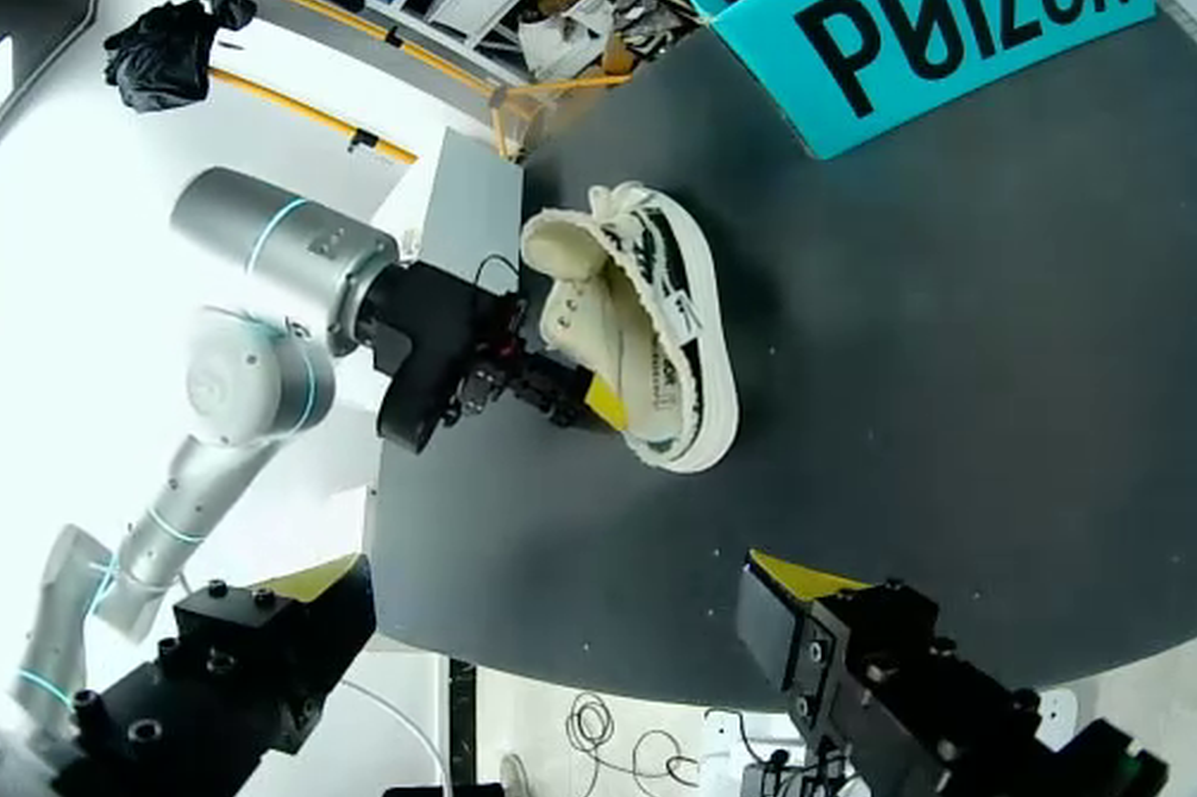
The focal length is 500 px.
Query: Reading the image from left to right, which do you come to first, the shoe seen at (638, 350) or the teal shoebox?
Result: the shoe
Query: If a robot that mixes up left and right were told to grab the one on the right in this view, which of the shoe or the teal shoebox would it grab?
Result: the shoe
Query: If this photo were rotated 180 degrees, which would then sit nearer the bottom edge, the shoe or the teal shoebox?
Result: the teal shoebox
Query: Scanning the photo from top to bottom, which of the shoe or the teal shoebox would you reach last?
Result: the shoe
